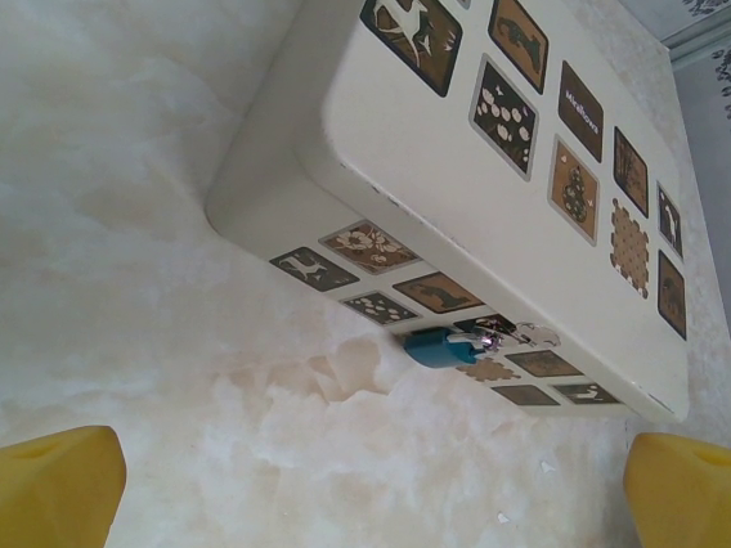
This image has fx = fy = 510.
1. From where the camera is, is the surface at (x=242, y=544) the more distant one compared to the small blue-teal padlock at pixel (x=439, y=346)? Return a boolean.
False
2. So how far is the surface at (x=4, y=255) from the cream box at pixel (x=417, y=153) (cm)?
Around 12.9 cm.
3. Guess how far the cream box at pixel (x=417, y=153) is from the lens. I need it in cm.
Around 15.5 cm.
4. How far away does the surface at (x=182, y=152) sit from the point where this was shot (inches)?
Around 7.7 in.
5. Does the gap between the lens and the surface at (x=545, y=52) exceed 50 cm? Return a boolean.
False
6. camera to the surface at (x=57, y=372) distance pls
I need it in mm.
Around 155 mm.
